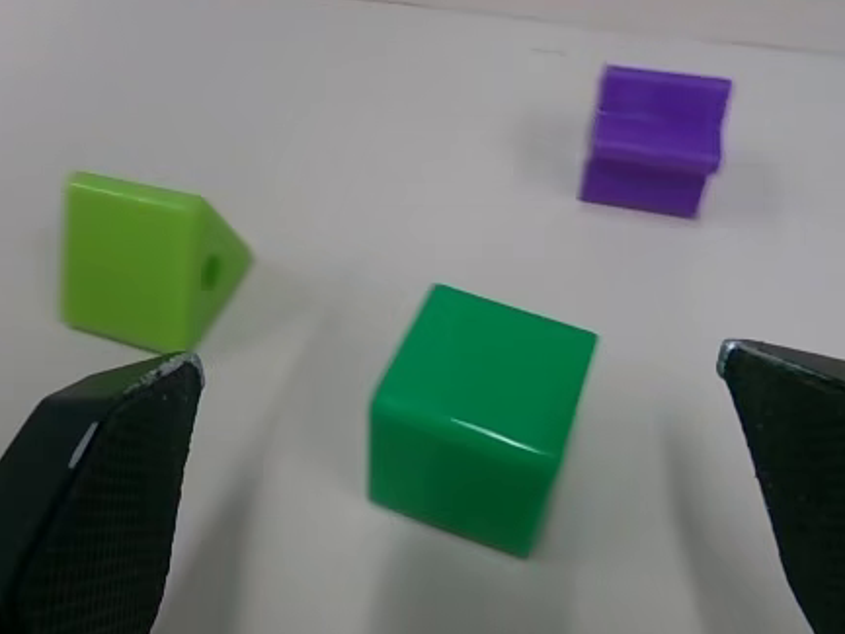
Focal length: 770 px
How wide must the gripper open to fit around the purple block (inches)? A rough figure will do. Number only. 1
